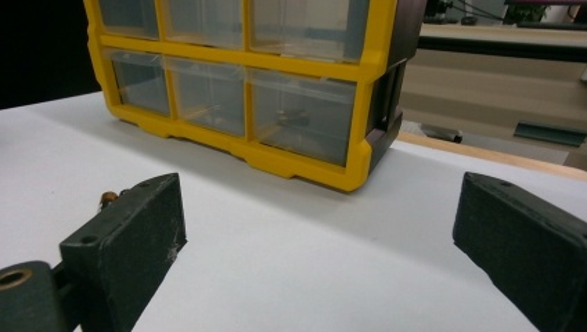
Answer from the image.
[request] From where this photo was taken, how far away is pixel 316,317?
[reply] About 6.8 in from the camera.
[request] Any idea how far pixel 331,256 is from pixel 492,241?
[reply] Close to 5.8 in.
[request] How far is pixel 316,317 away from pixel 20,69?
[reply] Estimated: 57.5 in.
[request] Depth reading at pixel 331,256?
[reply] About 8.6 in.
